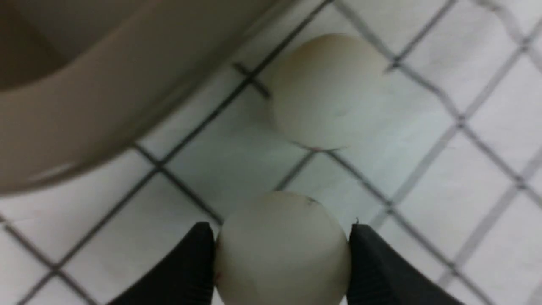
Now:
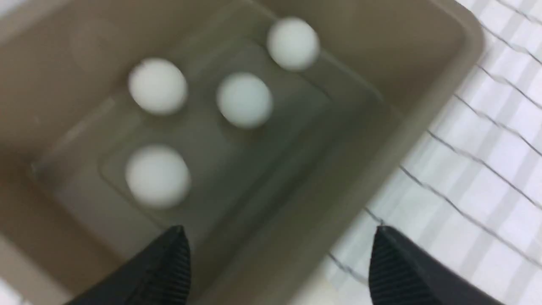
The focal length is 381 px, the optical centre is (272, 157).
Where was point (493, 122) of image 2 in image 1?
out of view
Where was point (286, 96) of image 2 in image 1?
out of view
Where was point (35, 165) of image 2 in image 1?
out of view
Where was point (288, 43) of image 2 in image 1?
out of view
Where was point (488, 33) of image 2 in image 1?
out of view
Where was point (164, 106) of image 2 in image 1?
out of view
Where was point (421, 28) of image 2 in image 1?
out of view
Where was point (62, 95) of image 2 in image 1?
out of view
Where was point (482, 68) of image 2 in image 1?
out of view
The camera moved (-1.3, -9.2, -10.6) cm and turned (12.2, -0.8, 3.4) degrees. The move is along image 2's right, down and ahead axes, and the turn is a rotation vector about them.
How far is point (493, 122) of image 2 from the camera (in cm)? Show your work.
In image 1: out of view, so can't triangulate
Estimated depth ≈ 37.5 cm
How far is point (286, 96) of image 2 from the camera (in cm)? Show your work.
In image 1: out of view, so can't triangulate
Estimated depth ≈ 32.4 cm
